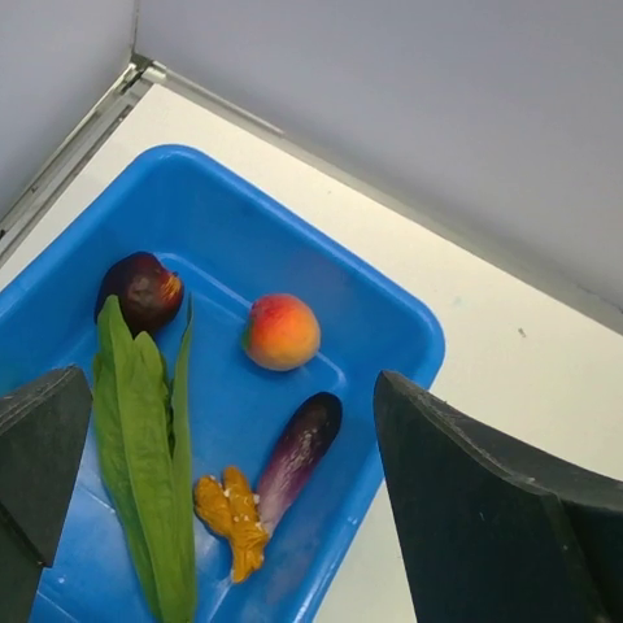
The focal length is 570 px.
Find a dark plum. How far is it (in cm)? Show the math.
Position in the image: (139, 288)
Opposite edges: (104, 275), (178, 310)
Apparent size = sqrt((178 - 104)^2 + (310 - 275)^2) = 82 px
Real size ≈ 7.1 cm
Distance = focal length * real size / apparent size = 570 * 7.1 / 82 = 49.4 cm
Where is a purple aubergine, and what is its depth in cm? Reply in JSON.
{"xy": [299, 448], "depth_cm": 49.0}
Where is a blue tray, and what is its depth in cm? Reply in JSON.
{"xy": [415, 325], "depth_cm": 47.9}
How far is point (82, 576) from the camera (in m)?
0.440
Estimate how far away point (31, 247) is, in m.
0.566
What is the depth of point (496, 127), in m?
0.590
